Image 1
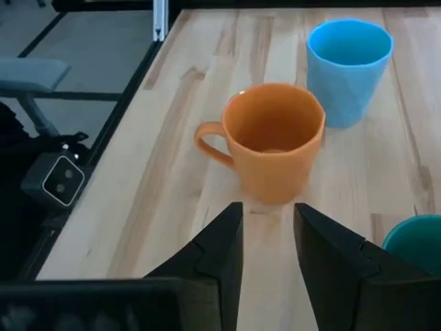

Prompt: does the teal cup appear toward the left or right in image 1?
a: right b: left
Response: a

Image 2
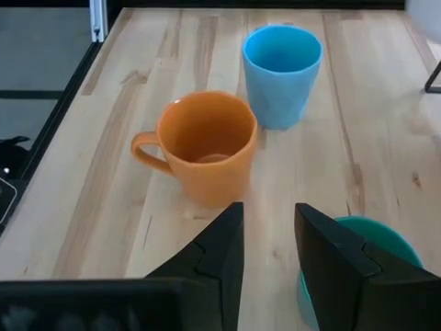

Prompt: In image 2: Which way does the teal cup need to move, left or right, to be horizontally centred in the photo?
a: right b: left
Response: b

